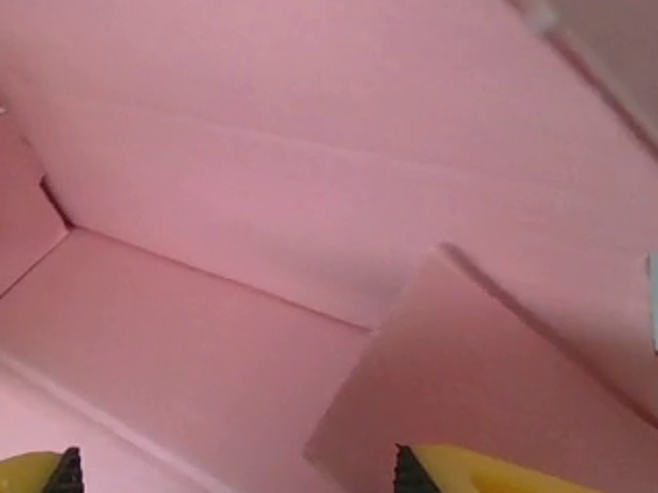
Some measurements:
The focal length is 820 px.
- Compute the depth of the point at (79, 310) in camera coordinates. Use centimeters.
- 17.1 cm, roughly.
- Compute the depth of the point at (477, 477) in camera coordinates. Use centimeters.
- 8.4 cm, roughly.
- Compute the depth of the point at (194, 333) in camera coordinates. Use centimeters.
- 16.2 cm, roughly.
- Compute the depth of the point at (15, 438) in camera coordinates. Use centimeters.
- 15.8 cm, roughly.
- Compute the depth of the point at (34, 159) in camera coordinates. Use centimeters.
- 17.0 cm, roughly.
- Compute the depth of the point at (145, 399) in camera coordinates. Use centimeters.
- 15.5 cm, roughly.
